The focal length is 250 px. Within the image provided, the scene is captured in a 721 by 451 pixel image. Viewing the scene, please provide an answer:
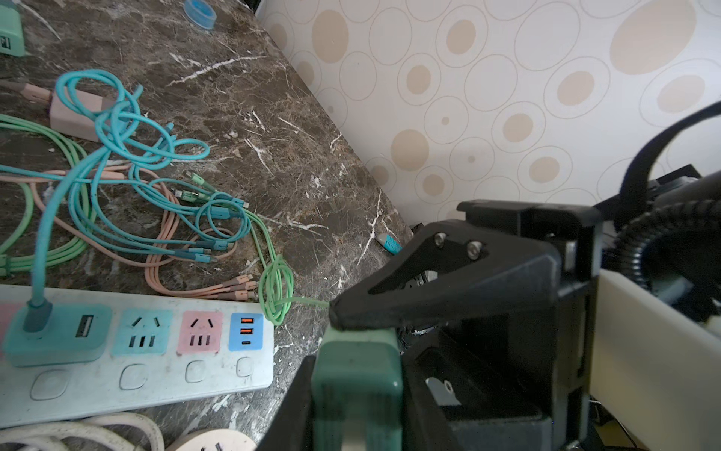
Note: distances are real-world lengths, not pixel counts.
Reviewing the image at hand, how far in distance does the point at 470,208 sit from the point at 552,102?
1.884 ft

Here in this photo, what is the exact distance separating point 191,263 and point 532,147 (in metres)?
0.69

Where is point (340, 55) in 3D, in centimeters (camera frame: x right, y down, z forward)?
(-4.2, -40.9, 64.6)

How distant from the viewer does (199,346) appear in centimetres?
22.5

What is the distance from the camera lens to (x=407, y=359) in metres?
0.09

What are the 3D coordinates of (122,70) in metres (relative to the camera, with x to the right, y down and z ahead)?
(-0.298, -0.184, 0.320)

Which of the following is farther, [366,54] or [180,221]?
[366,54]

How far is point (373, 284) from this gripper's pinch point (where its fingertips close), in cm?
3.2

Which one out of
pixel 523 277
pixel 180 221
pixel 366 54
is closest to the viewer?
pixel 523 277

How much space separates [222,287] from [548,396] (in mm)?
293

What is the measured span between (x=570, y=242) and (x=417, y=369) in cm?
7.4

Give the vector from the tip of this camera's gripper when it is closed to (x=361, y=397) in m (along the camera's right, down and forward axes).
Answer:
(0.002, -0.006, -0.023)

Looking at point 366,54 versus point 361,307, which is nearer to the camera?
point 361,307

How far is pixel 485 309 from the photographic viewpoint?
0.287 feet

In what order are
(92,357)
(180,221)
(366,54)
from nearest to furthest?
(92,357)
(180,221)
(366,54)

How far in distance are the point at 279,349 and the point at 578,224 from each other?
0.31m

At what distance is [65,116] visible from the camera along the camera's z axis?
23.7 cm

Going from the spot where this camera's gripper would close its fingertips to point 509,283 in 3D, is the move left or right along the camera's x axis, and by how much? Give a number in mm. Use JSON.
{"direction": "right", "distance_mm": 52}

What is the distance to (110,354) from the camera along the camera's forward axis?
0.613 ft

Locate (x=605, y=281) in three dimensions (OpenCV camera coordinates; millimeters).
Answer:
(92, 19, 93)

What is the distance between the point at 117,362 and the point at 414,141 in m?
0.66

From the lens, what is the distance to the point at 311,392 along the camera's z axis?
73 millimetres

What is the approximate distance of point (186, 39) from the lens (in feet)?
1.37

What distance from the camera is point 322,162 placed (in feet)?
1.76

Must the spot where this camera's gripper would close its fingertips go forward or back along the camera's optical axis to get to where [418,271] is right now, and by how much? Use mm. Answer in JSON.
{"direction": "forward", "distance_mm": 29}

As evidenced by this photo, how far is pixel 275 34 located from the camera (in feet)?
2.25

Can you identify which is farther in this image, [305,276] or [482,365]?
[305,276]
